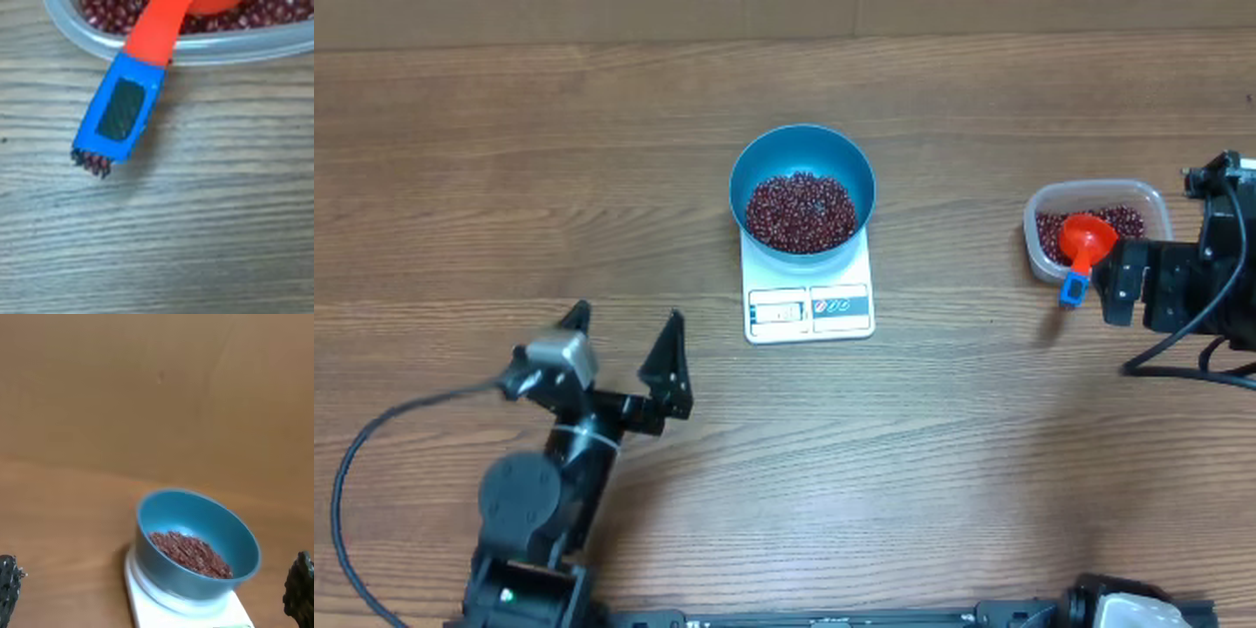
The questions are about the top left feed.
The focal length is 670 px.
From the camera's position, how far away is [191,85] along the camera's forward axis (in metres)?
0.360

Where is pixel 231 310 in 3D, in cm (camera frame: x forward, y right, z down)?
(35.4, 3.7, 7.9)

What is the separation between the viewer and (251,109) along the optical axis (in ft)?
1.177

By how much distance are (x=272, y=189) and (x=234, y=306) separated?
0.209ft

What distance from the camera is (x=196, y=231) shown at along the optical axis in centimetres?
35.6

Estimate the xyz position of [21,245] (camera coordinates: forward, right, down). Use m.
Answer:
(0.356, -0.073, 0.047)

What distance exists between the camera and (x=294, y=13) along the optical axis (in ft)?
1.067

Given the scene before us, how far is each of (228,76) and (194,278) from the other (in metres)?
0.108

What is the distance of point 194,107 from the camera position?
0.359m

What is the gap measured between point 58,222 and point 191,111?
0.093 meters

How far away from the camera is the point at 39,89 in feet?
1.182

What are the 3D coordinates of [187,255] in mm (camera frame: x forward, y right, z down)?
(355, 15, 51)

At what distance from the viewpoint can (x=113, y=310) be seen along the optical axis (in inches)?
13.94

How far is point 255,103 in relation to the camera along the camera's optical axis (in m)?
0.359

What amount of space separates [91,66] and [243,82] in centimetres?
8.2

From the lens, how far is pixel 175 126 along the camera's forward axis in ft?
1.177
